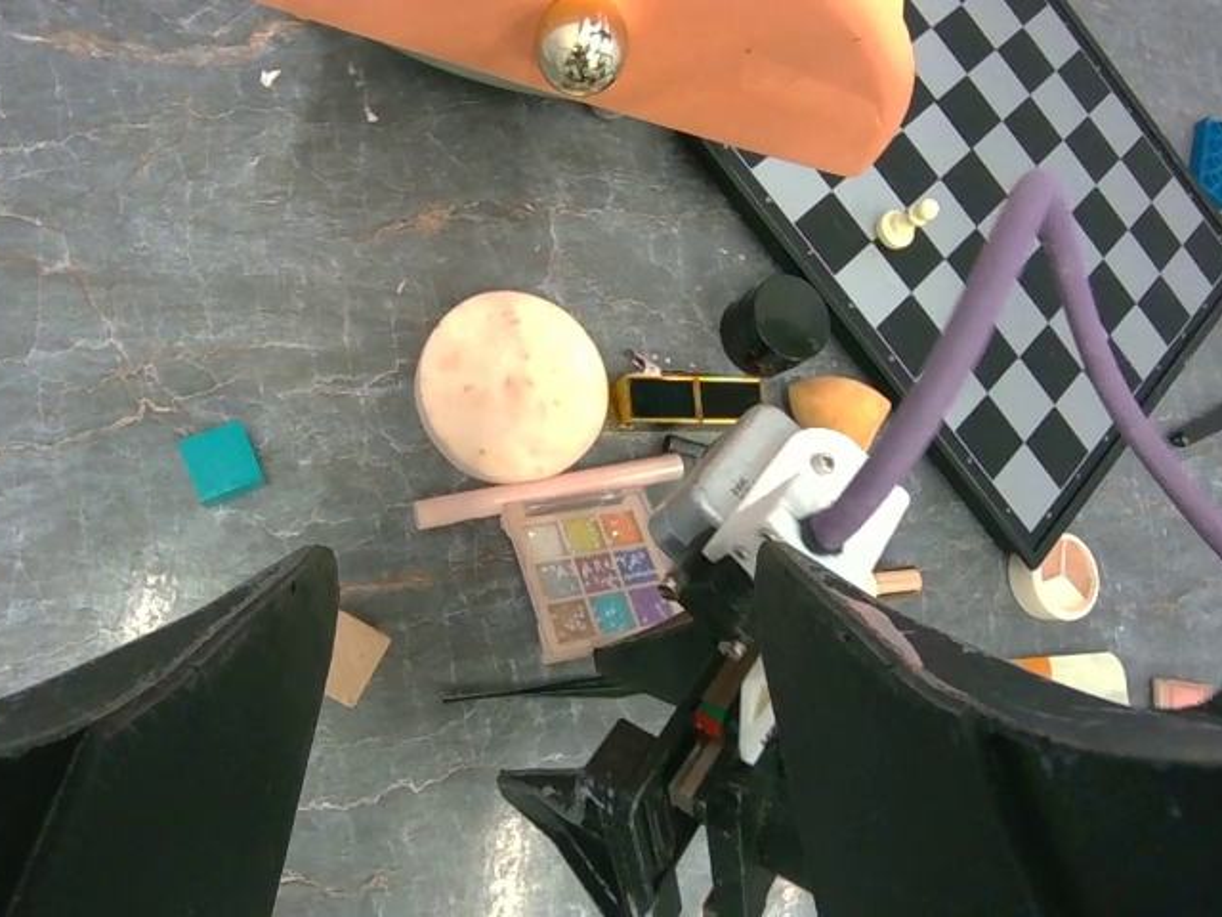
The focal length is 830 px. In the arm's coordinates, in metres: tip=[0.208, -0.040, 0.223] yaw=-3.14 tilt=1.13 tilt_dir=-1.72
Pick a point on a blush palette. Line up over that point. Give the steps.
Blush palette: pixel (592, 564)
Where the gripper would land: (387, 610)
Error right in the picture ≈ 0.091 m
Error up in the picture ≈ 0.021 m
Picture right, in the arm's axes = (cos(yaw), sin(yaw)) = (cos(-3.14), sin(-3.14)) = (-1.000, -0.002)
Picture up, in the arm's axes = (-sin(yaw), cos(yaw)) = (0.002, -1.000)
Move = error right · picture right + error up · picture up = 0.091 · (-1.000, -0.002) + 0.021 · (0.002, -1.000) = (-0.091, -0.021) m
Target = tip + move = (0.208, -0.040) + (-0.091, -0.021) = (0.117, -0.061) m
Length of the move = √((-0.091)² + (-0.021)²) = 0.093 m
Already lined up (within 0.02 m)? 0.093 ≥ 0.02, so no
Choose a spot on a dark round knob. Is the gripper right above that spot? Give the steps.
Dark round knob: pixel (774, 323)
Where the gripper would land: (387, 610)
Error right in the picture ≈ 0.177 m
Error up in the picture ≈ 0.138 m
Picture right, in the arm's axes = (cos(yaw), sin(yaw)) = (cos(-3.14), sin(-3.14)) = (-1.000, -0.002)
Picture up, in the arm's axes = (-sin(yaw), cos(yaw)) = (0.002, -1.000)
Move = error right · picture right + error up · picture up = 0.177 · (-1.000, -0.002) + 0.138 · (0.002, -1.000) = (-0.177, -0.138) m
Target = tip + move = (0.208, -0.040) + (-0.177, -0.138) = (0.031, -0.178) m
Length of the move = √((-0.177)² + (-0.138)²) = 0.224 m
Lined up (within 0.02 m)? 0.224 ≥ 0.02, so no
